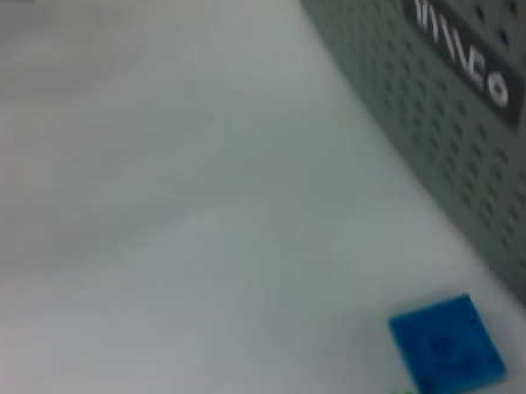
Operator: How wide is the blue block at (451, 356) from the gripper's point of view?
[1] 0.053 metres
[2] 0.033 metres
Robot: [2]
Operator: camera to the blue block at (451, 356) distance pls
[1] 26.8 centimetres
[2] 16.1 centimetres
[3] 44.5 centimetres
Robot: [1]
